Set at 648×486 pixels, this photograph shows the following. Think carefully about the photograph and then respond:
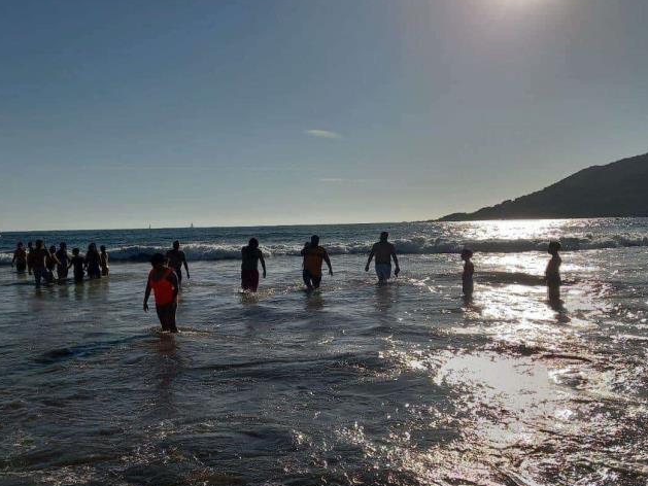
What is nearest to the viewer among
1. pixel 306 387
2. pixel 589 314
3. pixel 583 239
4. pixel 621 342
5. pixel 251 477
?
pixel 251 477

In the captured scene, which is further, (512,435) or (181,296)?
(181,296)

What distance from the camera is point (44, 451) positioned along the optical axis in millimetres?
4701

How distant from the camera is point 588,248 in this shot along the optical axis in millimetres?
45324

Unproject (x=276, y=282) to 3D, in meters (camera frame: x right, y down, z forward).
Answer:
(-1.95, 1.62, 22.22)

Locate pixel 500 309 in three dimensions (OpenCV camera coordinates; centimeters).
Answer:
(419, 161, 1384)

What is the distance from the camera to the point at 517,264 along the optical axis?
31438mm

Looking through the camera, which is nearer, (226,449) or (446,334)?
(226,449)

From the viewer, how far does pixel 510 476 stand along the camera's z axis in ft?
14.6

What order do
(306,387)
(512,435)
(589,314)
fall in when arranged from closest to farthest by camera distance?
(512,435) < (306,387) < (589,314)

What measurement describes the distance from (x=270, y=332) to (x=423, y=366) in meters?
3.82

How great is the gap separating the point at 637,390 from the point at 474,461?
327cm

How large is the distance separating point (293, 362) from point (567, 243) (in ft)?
144

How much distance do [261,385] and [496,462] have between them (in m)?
3.25

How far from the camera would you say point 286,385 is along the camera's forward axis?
23.2 feet

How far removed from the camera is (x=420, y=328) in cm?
1120

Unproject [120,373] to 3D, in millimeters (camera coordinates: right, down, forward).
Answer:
(-2935, 1880, 7645)

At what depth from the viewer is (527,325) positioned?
11.4 metres

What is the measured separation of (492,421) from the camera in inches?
225

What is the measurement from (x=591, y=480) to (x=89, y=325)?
1043cm

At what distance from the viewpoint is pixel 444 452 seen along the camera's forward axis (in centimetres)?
489

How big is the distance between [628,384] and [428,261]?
28.1 m

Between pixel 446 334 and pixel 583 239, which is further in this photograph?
pixel 583 239
